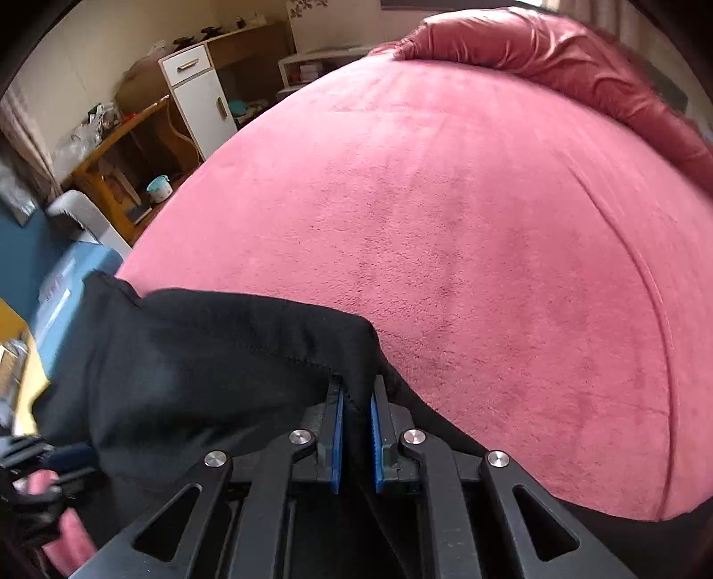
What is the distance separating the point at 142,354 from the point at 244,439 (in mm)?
90

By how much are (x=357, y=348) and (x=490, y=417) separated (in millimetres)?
71

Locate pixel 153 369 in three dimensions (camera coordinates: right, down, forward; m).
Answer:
(-0.115, 0.034, 0.124)

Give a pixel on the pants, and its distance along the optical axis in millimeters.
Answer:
(200,356), 128 millimeters

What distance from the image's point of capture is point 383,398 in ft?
0.309

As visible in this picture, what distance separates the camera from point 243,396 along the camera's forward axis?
0.116 meters

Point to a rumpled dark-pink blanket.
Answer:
[557, 58]

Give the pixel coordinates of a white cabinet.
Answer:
(198, 98)

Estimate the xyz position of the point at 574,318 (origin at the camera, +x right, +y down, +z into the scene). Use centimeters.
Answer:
(13.2, 0.5, 12.5)

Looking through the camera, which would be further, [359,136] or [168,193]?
[168,193]

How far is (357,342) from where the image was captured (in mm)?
117

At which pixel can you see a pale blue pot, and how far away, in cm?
(159, 186), 80.2 cm

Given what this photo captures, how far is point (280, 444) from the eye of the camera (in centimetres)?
6.8

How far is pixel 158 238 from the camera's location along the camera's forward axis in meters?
0.227

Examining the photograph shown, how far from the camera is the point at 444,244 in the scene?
161 millimetres

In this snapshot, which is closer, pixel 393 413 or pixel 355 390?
pixel 393 413

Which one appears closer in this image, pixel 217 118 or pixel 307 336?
pixel 307 336

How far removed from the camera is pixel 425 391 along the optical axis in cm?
12.0

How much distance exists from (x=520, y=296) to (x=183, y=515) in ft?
0.581

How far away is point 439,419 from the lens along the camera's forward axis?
0.335 feet

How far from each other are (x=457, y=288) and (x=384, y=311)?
0.043m
